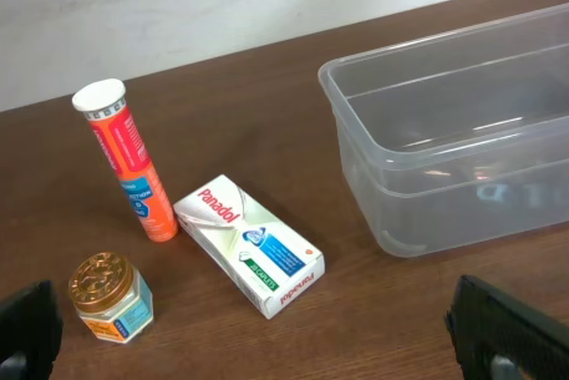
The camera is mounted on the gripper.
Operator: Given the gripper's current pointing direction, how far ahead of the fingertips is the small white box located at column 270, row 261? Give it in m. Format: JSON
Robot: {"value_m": 0.139}
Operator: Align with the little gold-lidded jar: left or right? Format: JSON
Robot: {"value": "left"}
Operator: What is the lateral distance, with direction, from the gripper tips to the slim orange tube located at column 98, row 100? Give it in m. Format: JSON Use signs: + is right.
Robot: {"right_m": -0.101}
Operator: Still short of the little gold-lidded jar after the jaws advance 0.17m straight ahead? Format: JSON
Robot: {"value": false}
